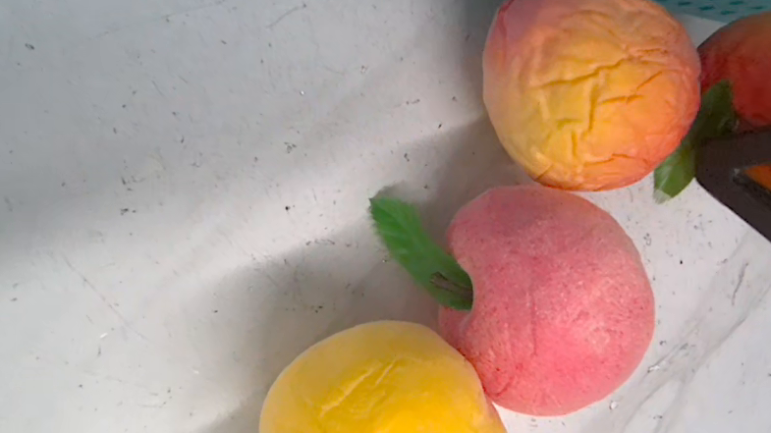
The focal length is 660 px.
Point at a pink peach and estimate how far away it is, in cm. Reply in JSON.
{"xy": [555, 329], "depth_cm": 19.6}
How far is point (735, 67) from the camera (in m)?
0.217
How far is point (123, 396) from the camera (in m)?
0.214
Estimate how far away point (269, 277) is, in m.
0.229
